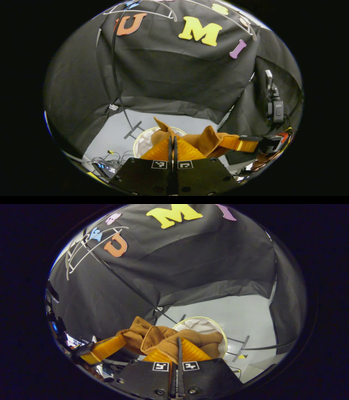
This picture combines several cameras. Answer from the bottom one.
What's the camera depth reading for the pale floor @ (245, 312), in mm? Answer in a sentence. Relative to the camera, the pale floor @ (245, 312) sits at a depth of 728 mm.
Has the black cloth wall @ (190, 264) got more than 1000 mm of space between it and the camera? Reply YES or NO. NO.
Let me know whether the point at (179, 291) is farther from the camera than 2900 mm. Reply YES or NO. NO.
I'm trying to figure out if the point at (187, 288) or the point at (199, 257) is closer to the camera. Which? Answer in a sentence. Of the point at (199, 257) and the point at (187, 288), the one nearer the lens is the point at (199, 257).
